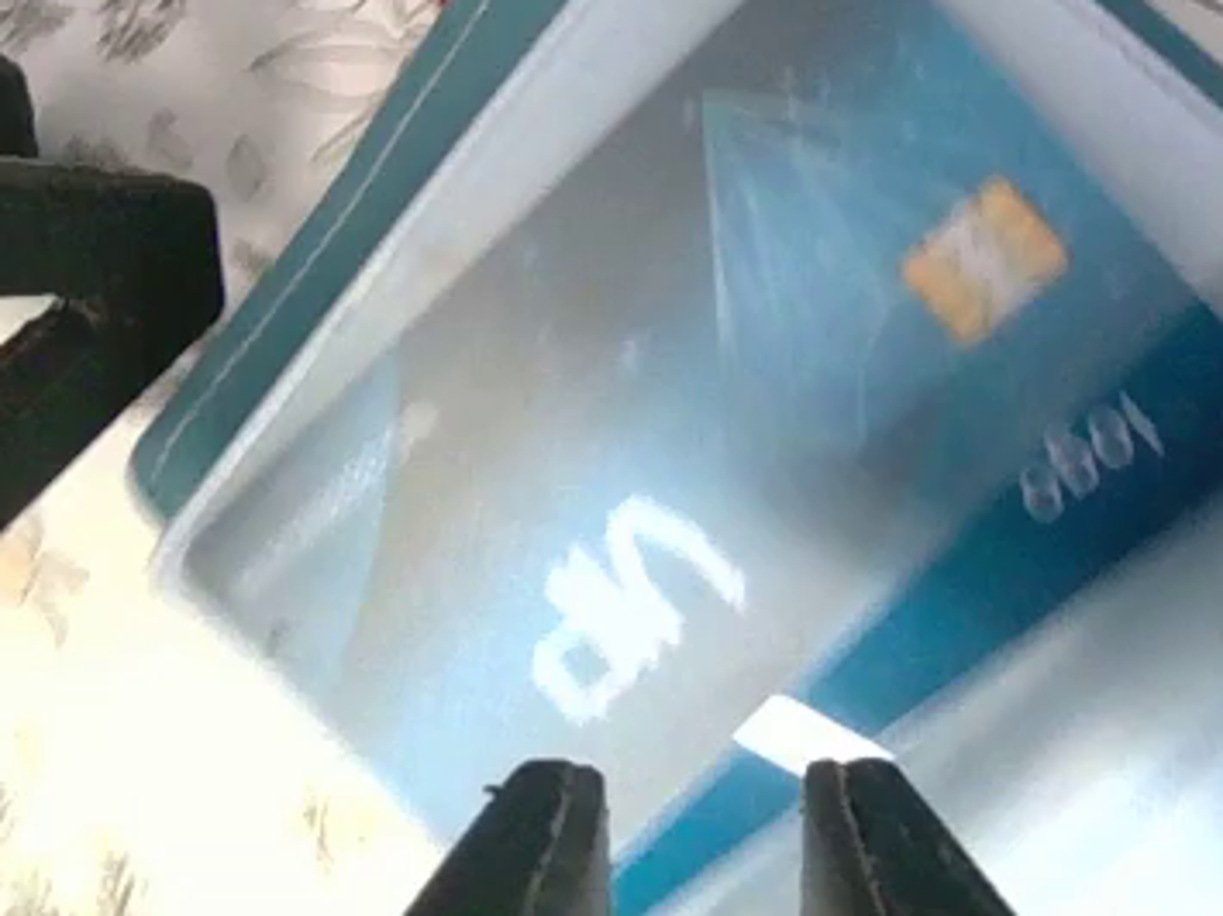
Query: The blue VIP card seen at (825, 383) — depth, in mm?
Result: approx. 120 millimetres
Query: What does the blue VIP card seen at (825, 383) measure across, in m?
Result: approx. 0.052 metres
